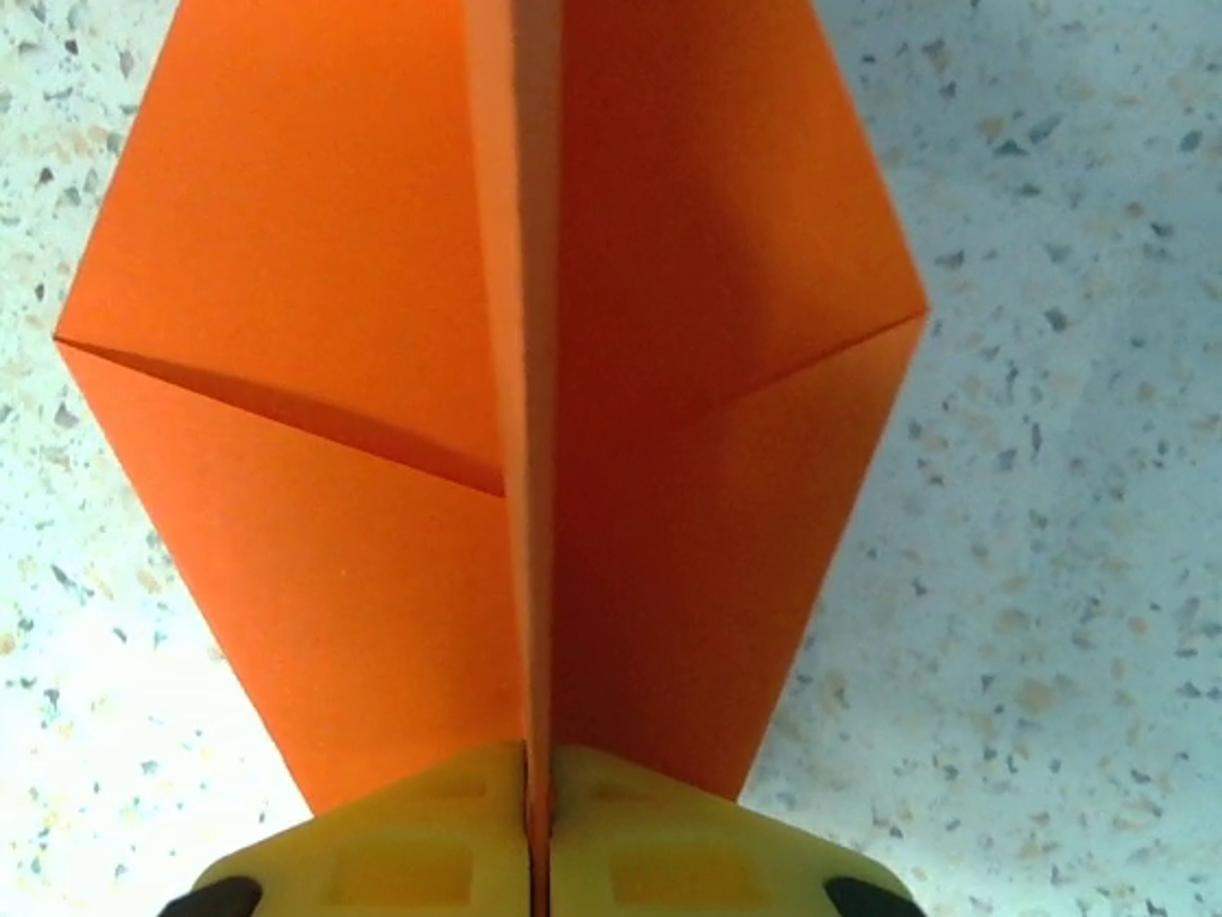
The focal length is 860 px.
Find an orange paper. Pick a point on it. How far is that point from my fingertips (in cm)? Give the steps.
Where the fingertips would meet: pixel (539, 789), depth ≈ 9.3 cm
Orange paper: pixel (439, 223), depth ≈ 8.0 cm
Ahead = object depth − fingertip depth = 8.0 − 9.3 = -1.3 cm
Right of the fingertips ≈ -1.0 cm
Down from the fingertips ≈ -5.8 cm
Straight-line distance = √(ahead² + right² + down²) = √((-1.3)² + (-1.0)² + (-5.8)²) = 6.0 cm
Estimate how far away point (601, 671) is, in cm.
8.9
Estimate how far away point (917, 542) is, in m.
0.102
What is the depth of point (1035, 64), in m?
0.093
